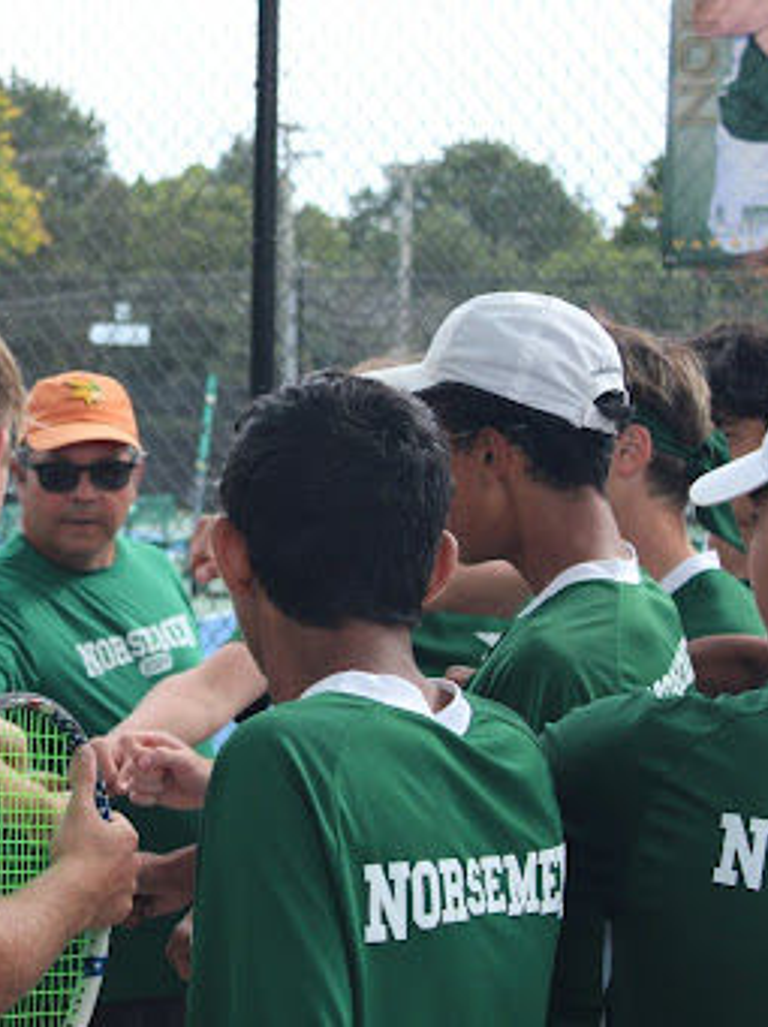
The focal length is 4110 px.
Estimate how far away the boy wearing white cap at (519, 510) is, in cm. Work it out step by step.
Endpoints: (480, 294), (608, 698)
True size ≈ 28.2 cm
Size in pixels = √((608 − 480)² + (698 − 294)²) = 424 px
Depth = focal length × true size / size in pixels = 4110 × 28.2 / 424 = 273.4 cm
